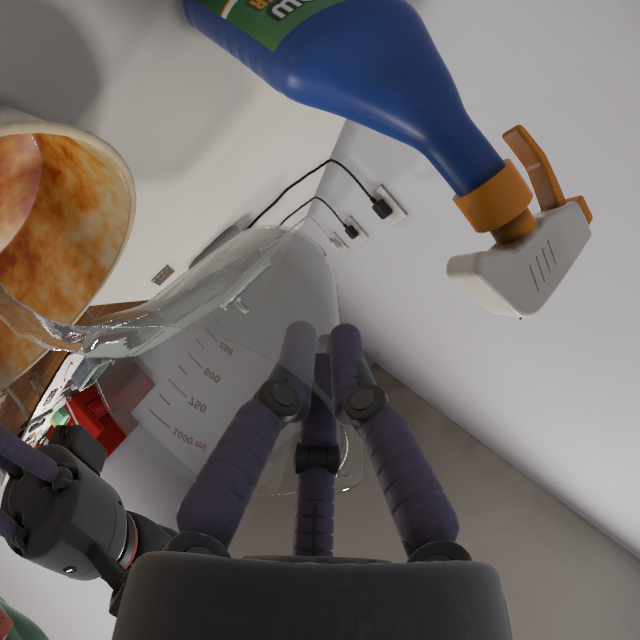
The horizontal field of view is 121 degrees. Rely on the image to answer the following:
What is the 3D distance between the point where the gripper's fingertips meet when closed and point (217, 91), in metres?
0.202

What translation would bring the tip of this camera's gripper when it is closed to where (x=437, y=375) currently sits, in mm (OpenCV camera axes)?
(617, 275, 1362)

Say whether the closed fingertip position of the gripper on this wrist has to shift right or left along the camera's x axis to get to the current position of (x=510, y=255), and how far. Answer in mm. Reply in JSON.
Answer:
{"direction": "right", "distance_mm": 73}

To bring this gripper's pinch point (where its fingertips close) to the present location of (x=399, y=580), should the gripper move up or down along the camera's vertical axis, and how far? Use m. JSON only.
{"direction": "down", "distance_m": 0.016}

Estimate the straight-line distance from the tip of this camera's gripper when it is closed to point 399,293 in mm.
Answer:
960

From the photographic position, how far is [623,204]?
17.5 cm

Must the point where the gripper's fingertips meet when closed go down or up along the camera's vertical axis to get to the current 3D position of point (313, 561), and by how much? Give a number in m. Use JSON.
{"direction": "down", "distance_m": 0.027}

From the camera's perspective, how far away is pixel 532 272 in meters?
0.102

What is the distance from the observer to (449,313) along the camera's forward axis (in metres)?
0.793

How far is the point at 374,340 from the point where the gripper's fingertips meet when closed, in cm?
244.9

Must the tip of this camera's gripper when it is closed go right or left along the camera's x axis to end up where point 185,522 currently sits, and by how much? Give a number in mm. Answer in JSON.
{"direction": "left", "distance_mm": 28}

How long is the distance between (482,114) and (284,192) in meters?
0.399

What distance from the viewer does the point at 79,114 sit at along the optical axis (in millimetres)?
94

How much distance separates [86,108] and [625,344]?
0.599m

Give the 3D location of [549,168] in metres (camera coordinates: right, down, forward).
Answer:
(0.113, -0.075, 0.105)

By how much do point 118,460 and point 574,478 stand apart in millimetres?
4191

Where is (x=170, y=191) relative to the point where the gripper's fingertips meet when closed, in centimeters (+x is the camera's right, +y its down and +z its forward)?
(-14.3, -13.9, 11.7)

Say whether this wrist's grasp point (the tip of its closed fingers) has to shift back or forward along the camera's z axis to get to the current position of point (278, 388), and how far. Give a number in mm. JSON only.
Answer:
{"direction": "back", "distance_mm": 41}

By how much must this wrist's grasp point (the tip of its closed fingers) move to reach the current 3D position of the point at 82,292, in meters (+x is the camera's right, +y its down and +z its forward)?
(-0.142, -0.033, 0.012)

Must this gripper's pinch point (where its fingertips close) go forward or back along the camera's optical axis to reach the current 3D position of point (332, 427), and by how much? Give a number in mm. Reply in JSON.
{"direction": "back", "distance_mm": 22}
